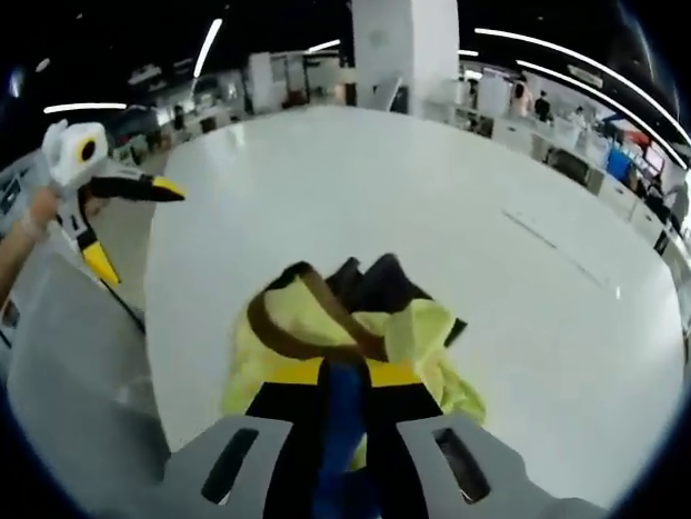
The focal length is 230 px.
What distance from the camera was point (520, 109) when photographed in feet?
8.50

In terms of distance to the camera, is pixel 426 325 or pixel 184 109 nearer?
pixel 426 325

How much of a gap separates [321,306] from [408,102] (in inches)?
114.96

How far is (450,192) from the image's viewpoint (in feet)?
1.34

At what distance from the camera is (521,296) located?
226mm

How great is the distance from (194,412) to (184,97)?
7.01 metres

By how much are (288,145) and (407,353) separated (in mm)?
739

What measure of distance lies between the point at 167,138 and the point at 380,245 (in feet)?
20.70

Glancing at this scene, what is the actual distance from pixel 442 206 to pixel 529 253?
0.17 meters

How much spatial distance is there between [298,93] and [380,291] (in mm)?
8009

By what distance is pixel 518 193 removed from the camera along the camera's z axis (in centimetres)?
41.6

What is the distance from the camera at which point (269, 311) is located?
18.4 cm

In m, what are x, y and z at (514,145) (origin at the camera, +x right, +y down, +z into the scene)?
(1.582, -1.064, 1.587)

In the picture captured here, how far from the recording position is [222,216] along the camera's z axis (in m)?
0.39

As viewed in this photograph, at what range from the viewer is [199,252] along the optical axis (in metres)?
0.31

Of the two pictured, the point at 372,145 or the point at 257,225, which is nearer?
the point at 257,225

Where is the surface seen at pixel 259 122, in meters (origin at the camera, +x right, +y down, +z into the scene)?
(-0.525, -0.834, 1.198)

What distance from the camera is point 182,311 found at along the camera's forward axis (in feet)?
0.76

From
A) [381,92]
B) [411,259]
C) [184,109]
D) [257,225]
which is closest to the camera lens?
[411,259]

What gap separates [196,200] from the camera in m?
0.45

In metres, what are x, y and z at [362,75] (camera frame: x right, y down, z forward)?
(0.239, -2.536, 2.513)

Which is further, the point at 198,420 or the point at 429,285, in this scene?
the point at 429,285

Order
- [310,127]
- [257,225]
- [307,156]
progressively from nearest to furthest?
[257,225] → [307,156] → [310,127]
